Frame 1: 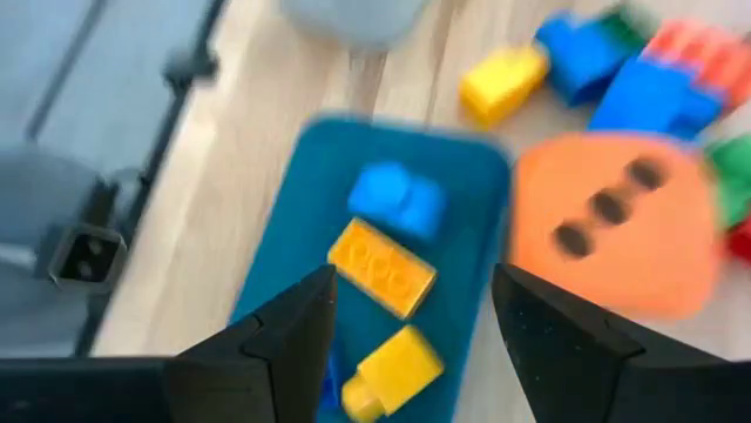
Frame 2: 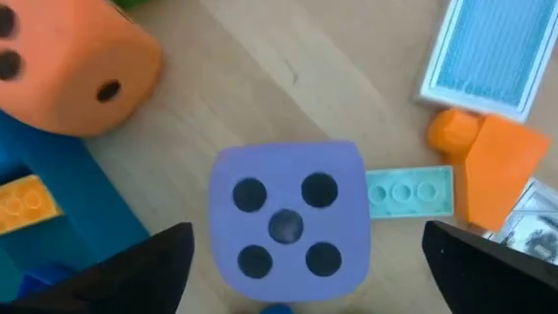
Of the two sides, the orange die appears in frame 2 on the left.
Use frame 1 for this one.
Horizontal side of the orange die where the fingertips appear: left
